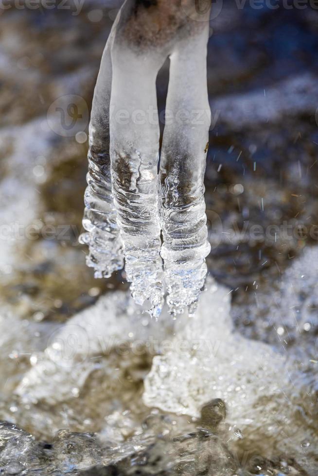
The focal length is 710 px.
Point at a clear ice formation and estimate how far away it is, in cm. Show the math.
Position in the image: (137, 158)
Opposite edges: (149, 311), (154, 5)
Size in the image = √((154 − 149)² + (311 − 5)²) = 306 px
True size ≈ 20.0 cm
Depth = focal length × true size / size in the image = 710 × 20.0 / 306 = 46.4 cm
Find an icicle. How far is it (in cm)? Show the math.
Position in the image: (186, 175)
Opposite edges: (179, 313), (205, 24)
Size in the image = √((205 − 179)² + (313 − 24)²) = 290 px
True size ≈ 19.0 cm
Depth = focal length × true size / size in the image = 710 × 19.0 / 290 = 46.5 cm
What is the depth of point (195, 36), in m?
0.424
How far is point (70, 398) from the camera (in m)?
0.633
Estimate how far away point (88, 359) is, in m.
0.667
